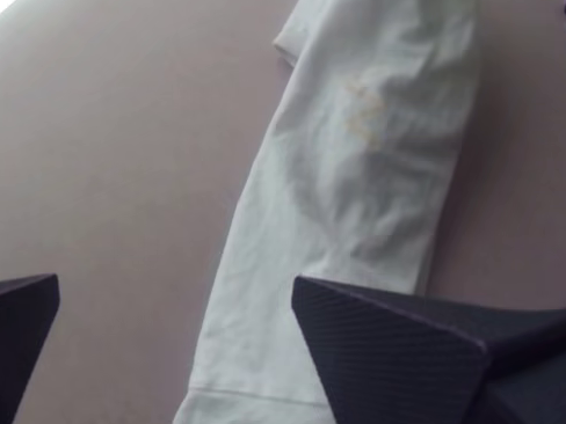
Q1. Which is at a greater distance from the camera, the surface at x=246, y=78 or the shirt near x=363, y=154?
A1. The surface at x=246, y=78.

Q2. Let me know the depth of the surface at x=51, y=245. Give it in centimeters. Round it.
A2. 26cm.

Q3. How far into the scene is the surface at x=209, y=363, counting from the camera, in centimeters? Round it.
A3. 22cm.

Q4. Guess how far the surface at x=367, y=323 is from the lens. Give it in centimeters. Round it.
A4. 8cm.

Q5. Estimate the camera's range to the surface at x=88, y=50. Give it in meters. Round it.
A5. 0.34m.

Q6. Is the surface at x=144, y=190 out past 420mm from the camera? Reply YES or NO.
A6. NO.

